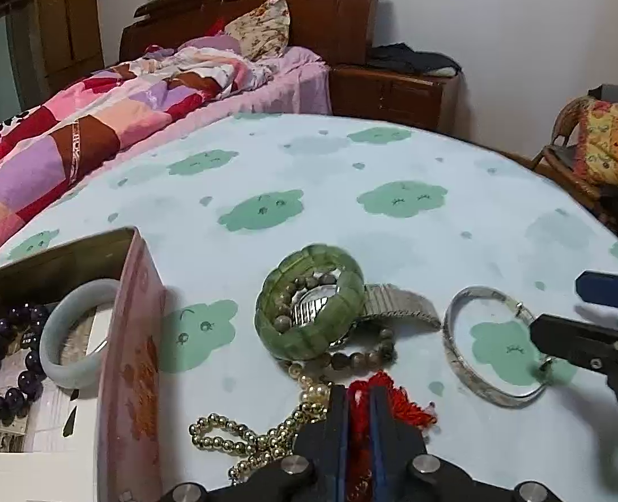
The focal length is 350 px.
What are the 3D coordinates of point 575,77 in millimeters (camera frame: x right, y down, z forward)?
(1226, -925, 1172)

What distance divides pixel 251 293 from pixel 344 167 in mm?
155

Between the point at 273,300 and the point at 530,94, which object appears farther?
the point at 530,94

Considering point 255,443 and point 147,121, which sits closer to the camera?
point 255,443

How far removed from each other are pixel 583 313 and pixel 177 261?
26.0 centimetres

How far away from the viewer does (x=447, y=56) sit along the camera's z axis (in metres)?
1.472

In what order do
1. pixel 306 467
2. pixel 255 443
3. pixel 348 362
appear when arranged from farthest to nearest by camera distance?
pixel 348 362 → pixel 255 443 → pixel 306 467

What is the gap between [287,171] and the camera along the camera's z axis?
30.0 centimetres

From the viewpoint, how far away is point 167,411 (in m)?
0.141

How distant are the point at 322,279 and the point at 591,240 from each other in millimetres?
210

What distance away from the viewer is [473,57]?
4.629ft

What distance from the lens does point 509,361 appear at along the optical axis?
0.473 ft

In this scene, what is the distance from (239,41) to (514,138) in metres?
1.463

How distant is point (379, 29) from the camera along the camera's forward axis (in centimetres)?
156.1

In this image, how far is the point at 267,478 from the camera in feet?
0.218

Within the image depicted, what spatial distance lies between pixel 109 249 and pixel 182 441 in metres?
0.121

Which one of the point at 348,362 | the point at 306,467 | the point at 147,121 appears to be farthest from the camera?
the point at 147,121

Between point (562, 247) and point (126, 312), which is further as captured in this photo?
point (562, 247)

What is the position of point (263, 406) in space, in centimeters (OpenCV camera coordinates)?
(-2.2, 6.7, 14.1)

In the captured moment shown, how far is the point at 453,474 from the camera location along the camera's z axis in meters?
0.062

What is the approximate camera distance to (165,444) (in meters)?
0.128

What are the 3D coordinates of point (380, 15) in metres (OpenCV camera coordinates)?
(0.320, -1.261, 1.508)

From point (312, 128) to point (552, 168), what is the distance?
807mm
